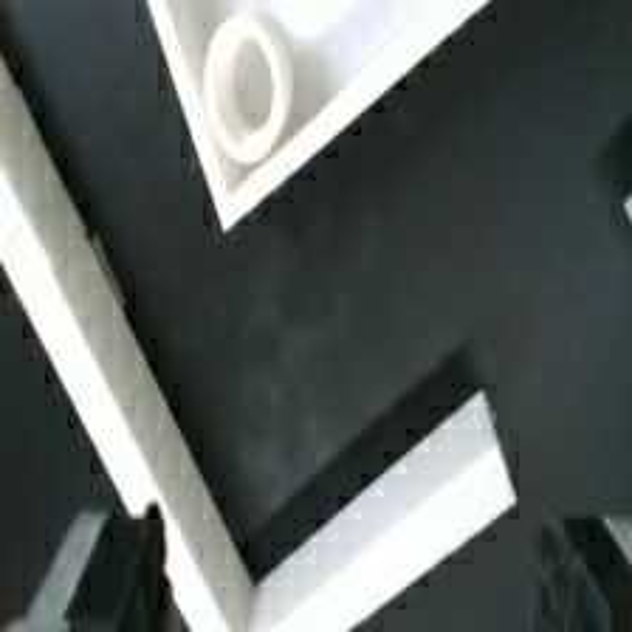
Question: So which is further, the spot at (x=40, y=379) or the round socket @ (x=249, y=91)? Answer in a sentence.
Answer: The spot at (x=40, y=379) is the farther one.

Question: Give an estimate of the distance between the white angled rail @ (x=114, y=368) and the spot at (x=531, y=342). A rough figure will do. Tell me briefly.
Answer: Close to 21cm.

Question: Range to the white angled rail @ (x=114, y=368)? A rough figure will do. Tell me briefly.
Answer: 23cm or so.

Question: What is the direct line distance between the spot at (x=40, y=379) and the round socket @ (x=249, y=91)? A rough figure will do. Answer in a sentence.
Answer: That's roughly 16cm.

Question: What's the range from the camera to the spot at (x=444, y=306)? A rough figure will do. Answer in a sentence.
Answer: The camera is 22cm from the spot at (x=444, y=306).

